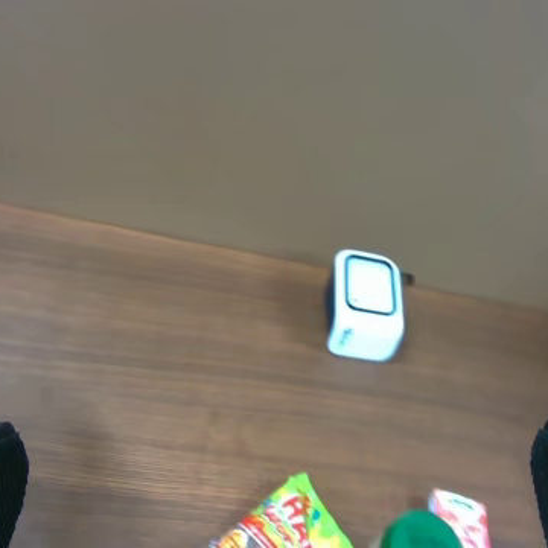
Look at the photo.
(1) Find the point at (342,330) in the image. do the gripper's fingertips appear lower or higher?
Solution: Lower.
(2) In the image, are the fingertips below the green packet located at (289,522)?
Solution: No.
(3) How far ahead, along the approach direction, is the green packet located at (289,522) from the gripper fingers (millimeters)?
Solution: 223 millimeters.
